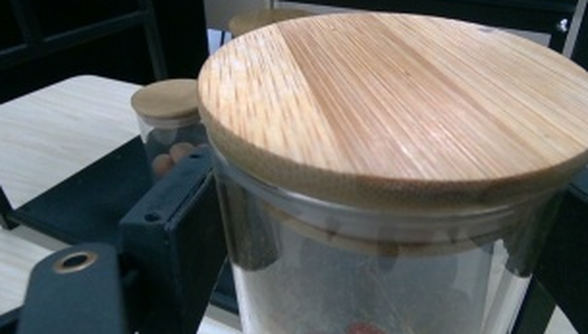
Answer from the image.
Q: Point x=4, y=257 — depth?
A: The depth is 348 mm.
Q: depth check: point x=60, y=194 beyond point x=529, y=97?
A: yes
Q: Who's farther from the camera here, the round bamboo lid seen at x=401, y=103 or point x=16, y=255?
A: My answer is point x=16, y=255.
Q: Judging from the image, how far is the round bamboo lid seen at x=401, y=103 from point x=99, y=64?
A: Roughly 1708 mm.
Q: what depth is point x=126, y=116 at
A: Roughly 545 mm.
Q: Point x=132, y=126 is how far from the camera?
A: Roughly 522 mm from the viewpoint.
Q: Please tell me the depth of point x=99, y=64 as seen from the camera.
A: Estimated at 1563 mm.
